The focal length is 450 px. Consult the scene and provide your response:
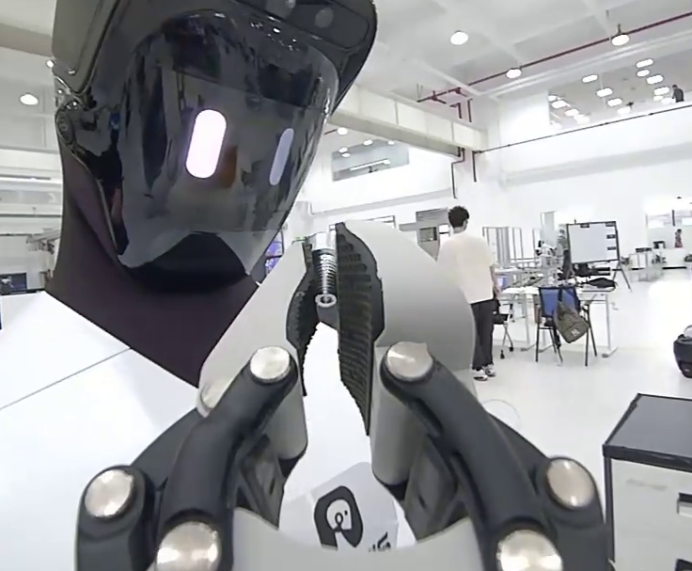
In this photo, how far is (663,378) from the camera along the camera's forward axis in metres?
3.37

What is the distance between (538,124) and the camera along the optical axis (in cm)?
635.3

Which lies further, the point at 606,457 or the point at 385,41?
the point at 385,41

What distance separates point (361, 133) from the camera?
250.16 inches

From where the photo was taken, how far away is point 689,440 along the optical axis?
805 mm

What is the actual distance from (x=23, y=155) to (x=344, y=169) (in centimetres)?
425.0

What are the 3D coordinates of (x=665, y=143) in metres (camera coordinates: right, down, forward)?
(4.023, -1.787, 5.369)

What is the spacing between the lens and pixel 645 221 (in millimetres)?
5592

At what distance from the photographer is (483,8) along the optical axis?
4.77m

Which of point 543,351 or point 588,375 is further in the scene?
point 543,351

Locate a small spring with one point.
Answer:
(322,275)

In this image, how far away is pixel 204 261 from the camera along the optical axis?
0.29 m

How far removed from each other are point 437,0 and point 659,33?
9.987 ft

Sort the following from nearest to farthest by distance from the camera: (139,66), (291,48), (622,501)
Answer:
(139,66), (291,48), (622,501)

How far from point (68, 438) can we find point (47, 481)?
0.02 metres

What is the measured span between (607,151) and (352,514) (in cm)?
685.0

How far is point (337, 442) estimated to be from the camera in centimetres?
27.1

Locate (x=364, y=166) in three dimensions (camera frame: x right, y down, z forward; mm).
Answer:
(188, -1714, 6491)
